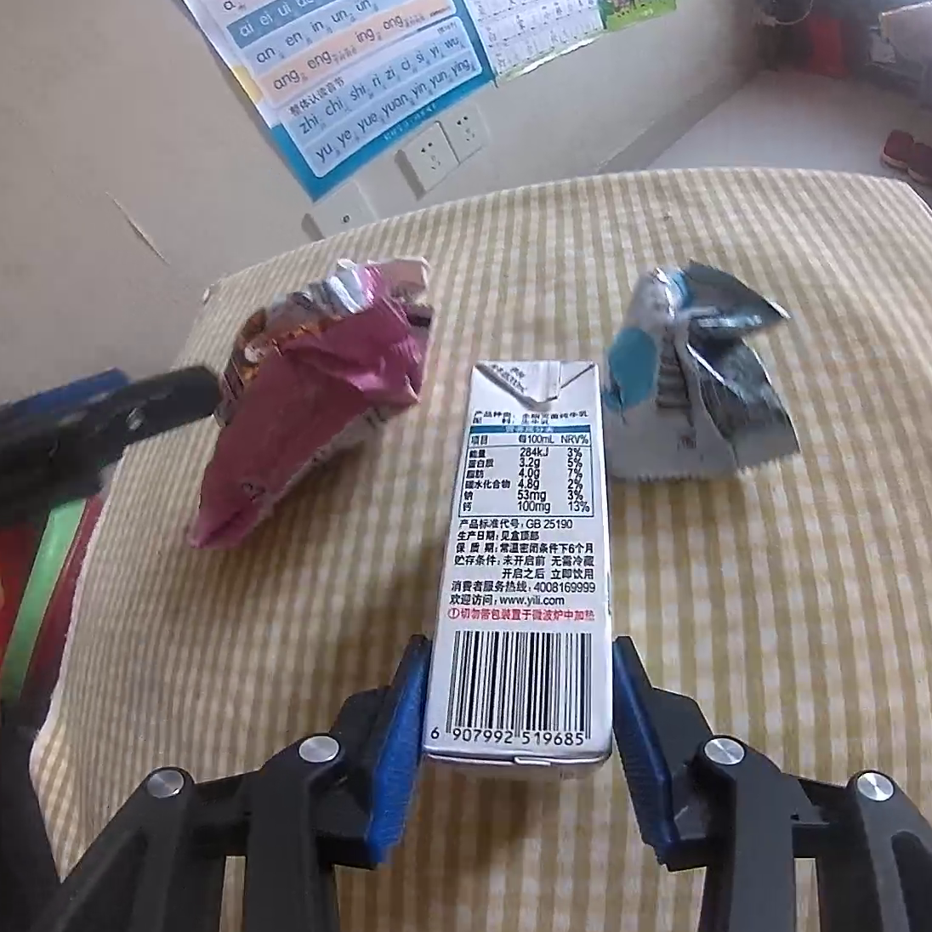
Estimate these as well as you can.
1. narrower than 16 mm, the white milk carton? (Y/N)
N
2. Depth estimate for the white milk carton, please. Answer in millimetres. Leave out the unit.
113
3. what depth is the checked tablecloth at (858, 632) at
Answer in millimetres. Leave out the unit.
134
